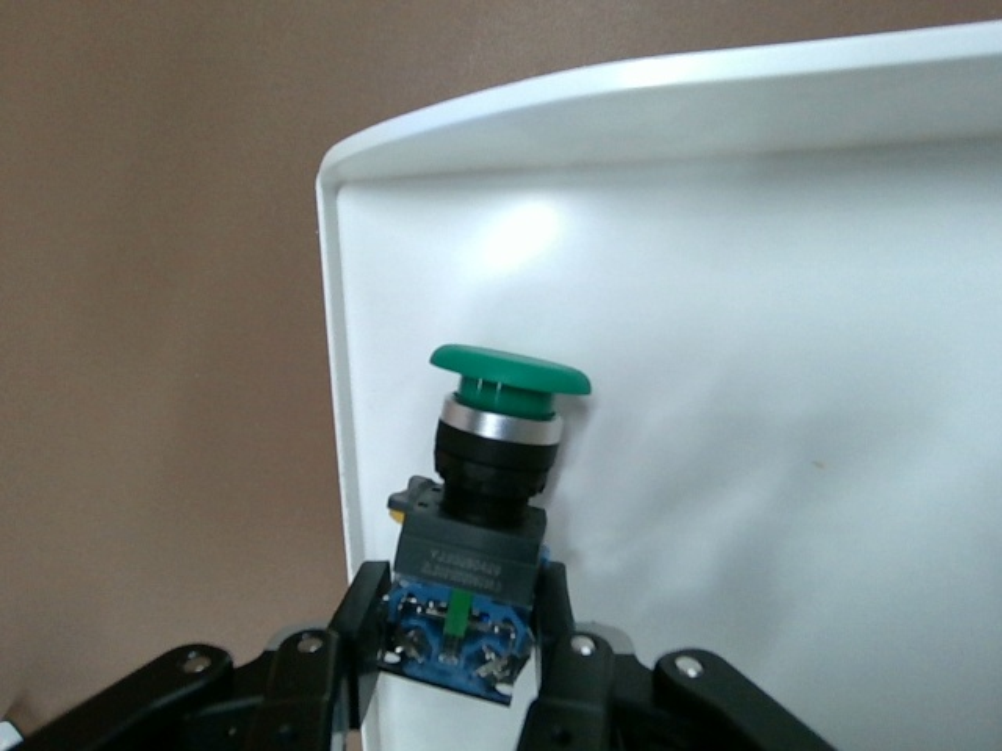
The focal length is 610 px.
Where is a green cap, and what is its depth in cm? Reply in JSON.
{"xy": [503, 382], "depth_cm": 14.5}
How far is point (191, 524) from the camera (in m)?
0.285
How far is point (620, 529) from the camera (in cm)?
19.4
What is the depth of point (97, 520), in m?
0.294
